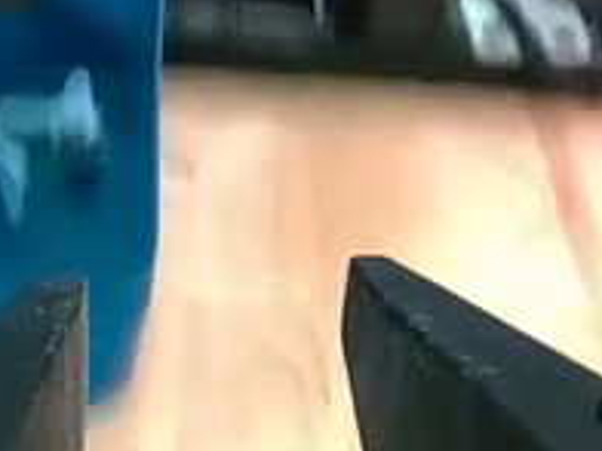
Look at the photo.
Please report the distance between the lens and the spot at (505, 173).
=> ~41.5 cm
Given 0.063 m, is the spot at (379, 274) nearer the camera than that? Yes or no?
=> no
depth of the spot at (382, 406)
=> ~9.7 cm
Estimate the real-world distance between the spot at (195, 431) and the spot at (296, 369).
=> ~4.1 cm
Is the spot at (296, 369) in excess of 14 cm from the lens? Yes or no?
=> yes
